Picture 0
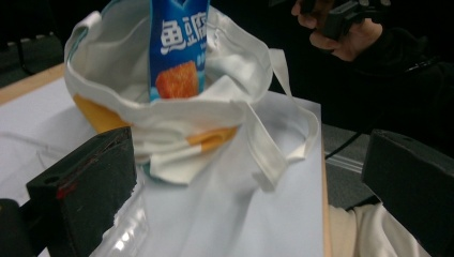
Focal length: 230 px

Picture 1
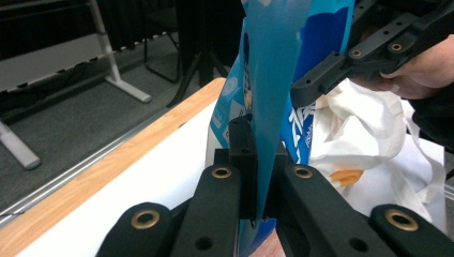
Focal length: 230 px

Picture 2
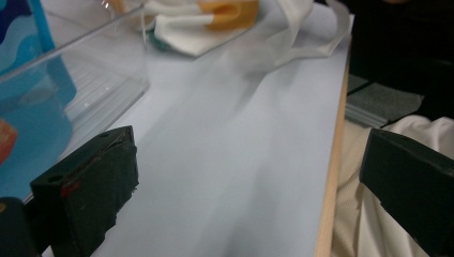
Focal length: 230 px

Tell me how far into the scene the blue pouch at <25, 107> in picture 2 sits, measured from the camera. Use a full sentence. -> Seen from the camera, the blue pouch at <25, 107> in picture 2 lies at a depth of 12.3cm.
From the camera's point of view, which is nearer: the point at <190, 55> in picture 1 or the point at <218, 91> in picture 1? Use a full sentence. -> Of the point at <190, 55> in picture 1 and the point at <218, 91> in picture 1, the lower depth value goes to the point at <218, 91> in picture 1.
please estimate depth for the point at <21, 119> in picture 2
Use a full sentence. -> The distance from the camera to the point at <21, 119> in picture 2 is 12.3cm.
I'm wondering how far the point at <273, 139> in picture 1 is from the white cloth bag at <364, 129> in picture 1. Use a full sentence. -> The point at <273, 139> in picture 1 lies at a distance from the white cloth bag at <364, 129> in picture 1 of about 47.6cm.
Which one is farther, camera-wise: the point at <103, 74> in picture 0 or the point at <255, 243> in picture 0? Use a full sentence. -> Between the point at <255, 243> in picture 0 and the point at <103, 74> in picture 0, the one that lies farther from the camera is the point at <103, 74> in picture 0.
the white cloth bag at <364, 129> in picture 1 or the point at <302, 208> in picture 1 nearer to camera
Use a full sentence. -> Comparing how far the white cloth bag at <364, 129> in picture 1 and the point at <302, 208> in picture 1 are from the camera, the nearer is the point at <302, 208> in picture 1.
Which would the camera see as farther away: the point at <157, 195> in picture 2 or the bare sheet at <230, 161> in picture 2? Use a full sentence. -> Ranking the point at <157, 195> in picture 2 and the bare sheet at <230, 161> in picture 2 by depth, the farther comes out as the bare sheet at <230, 161> in picture 2.
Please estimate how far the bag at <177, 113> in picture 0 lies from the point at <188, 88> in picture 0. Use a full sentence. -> The estimated distance from the point at <188, 88> in picture 0 to the bag at <177, 113> in picture 0 is 9.6cm.
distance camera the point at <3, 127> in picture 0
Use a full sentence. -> The camera is separated from the point at <3, 127> in picture 0 by 33.1cm.
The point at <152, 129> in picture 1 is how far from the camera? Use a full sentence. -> Looking through the camera, the point at <152, 129> in picture 1 is about 54.9cm away.
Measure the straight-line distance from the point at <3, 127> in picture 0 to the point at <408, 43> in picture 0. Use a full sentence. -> The estimated distance from the point at <408, 43> in picture 0 to the point at <3, 127> in picture 0 is 61.4cm.
